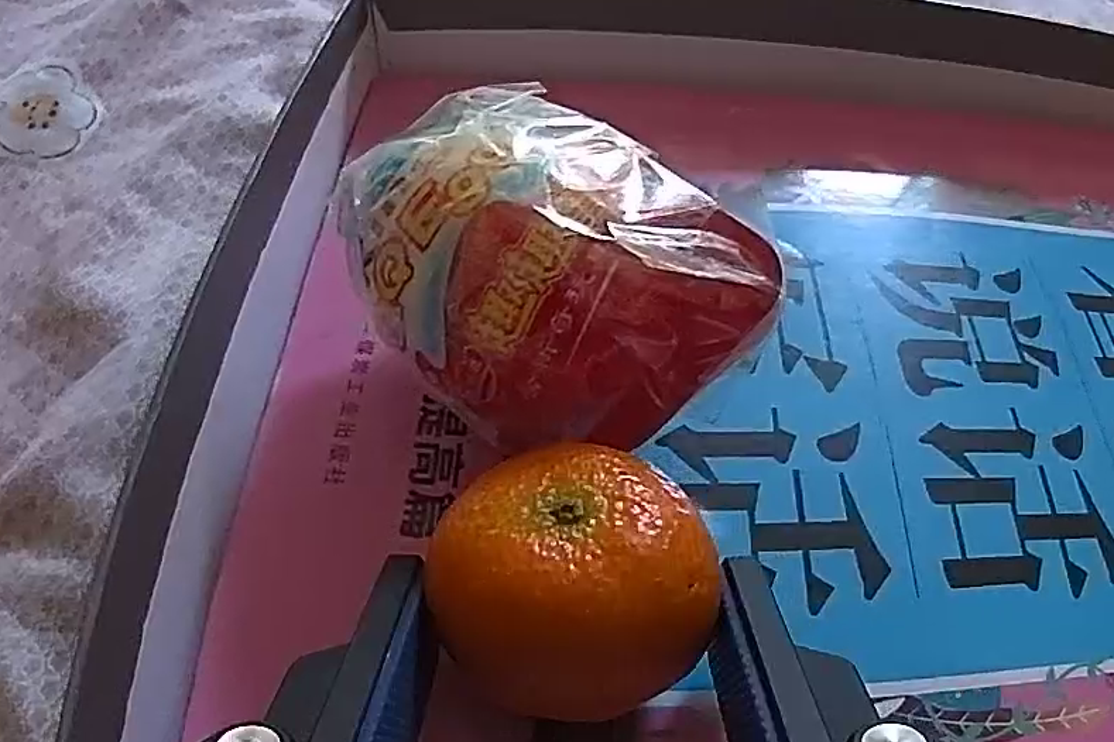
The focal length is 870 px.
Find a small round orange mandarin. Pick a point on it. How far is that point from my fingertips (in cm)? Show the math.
Where the fingertips would meet: pixel (579, 583), depth ~ 13.1 cm
Small round orange mandarin: pixel (575, 569), depth ~ 10.2 cm
Ahead = object depth - fingertip depth = 10.2 - 13.1 = -2.9 cm
Right of the fingertips ~ 0.0 cm
Down from the fingertips ~ -0.9 cm
Straight-line distance = sqrt(ahead**2 + right**2 + down**2) = sqrt((-2.9)**2 + 0.0**2 + (-0.9)**2) = 3.0 cm
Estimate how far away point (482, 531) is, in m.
0.108
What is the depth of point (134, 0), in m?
0.235
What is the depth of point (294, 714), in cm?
8.2
